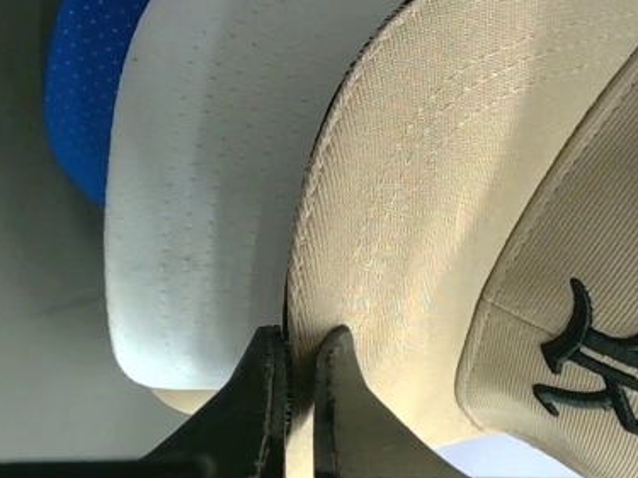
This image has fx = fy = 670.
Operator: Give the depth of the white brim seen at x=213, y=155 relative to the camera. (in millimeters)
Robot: ~151 millimeters.
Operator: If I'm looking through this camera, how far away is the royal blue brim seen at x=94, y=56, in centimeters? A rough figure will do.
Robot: ~18 centimeters.
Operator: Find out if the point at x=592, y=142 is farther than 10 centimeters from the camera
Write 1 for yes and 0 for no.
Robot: 1
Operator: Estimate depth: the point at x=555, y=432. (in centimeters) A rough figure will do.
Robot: ~18 centimeters.
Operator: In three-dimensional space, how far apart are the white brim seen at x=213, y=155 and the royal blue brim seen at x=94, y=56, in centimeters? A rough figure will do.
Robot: ~6 centimeters.
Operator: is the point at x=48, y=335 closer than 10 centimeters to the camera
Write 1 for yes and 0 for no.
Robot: 0
